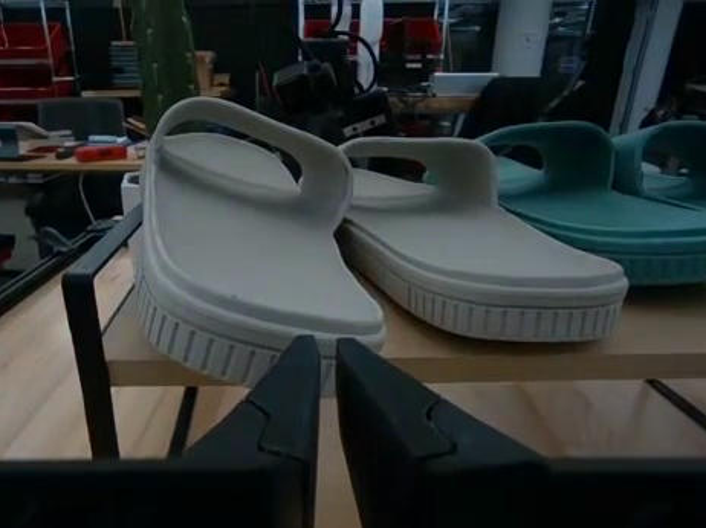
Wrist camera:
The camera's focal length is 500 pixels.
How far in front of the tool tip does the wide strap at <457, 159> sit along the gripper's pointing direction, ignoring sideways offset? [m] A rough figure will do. 0.20m
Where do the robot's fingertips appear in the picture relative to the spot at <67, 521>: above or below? above
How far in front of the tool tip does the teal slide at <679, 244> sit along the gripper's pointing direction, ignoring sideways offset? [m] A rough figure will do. 0.14m
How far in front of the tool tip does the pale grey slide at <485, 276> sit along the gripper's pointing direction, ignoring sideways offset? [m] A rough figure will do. 0.10m
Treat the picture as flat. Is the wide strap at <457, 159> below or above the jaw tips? above
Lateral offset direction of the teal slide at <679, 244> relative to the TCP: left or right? right
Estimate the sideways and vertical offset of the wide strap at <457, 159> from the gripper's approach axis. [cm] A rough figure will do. right: 9cm, then up: 2cm
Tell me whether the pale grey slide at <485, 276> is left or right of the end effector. right
